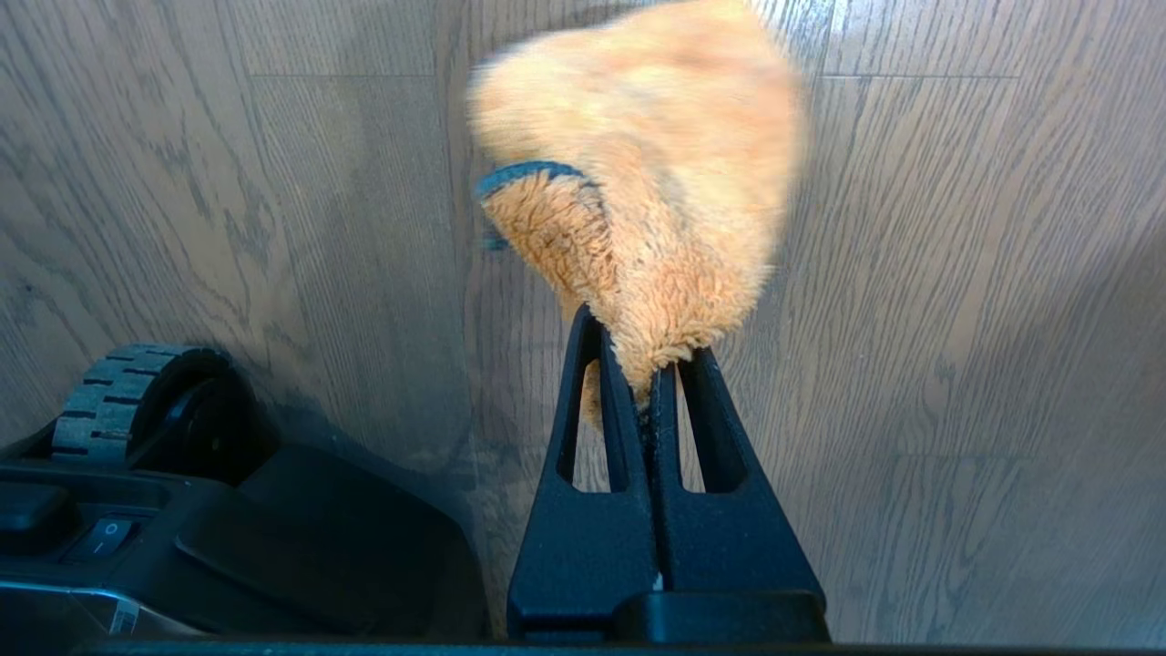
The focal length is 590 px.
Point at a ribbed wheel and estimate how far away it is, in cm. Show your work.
Location: (139, 379)
Edges: (97, 363), (158, 427)
Size in the image = sqrt((158 - 97)**2 + (427 - 363)**2) = 88 px
Real size ~ 6.0 cm
Depth = focal length * real size / size in the image = 590 * 6.0 / 88 = 40.2 cm
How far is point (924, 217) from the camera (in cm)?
40.5
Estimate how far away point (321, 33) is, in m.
0.365
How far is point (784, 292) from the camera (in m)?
0.437
